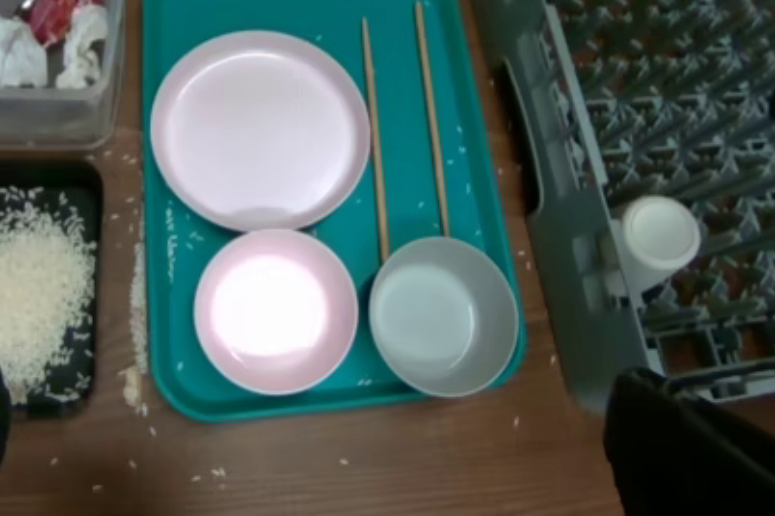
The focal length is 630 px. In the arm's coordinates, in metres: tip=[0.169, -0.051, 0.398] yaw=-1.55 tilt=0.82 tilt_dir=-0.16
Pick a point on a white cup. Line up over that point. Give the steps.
White cup: at (658, 237)
Where the gripper would land: (205, 397)
Gap right in the image: about 0.319 m
Gap up in the image: about 0.114 m
Image right, in the arm's axes = (cos(yaw), sin(yaw)) = (cos(-1.55), sin(-1.55)) = (0.021, -1.000)
Image up, in the arm's axes = (-sin(yaw), cos(yaw)) = (1.000, 0.021)
Move = gap right * image right + gap up * image up = 0.319 * (0.021, -1.000) + 0.114 * (1.000, 0.021) = (0.121, -0.317) m
Target = tip + move = (0.169, -0.051) + (0.121, -0.317) = (0.290, -0.368) m
Length of the move = sqrt(0.121^2 + (-0.317)^2) = 0.339 m
Already lined up (within 0.02 m)? 0.339 >= 0.02, so no
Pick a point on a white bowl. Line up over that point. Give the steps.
White bowl: at (444, 310)
Where the gripper would land: (205, 397)
Gap right in the image: about 0.192 m
Gap up in the image: about 0.070 m
Image right, in the arm's axes = (cos(yaw), sin(yaw)) = (cos(-1.55), sin(-1.55)) = (0.021, -1.000)
Image up, in the arm's axes = (-sin(yaw), cos(yaw)) = (1.000, 0.021)
Move = gap right * image right + gap up * image up = 0.192 * (0.021, -1.000) + 0.070 * (1.000, 0.021) = (0.074, -0.191) m
Target = tip + move = (0.169, -0.051) + (0.074, -0.191) = (0.243, -0.242) m
Length of the move = sqrt(0.074^2 + (-0.191)^2) = 0.205 m
Already lined up (within 0.02 m)? 0.205 >= 0.02, so no
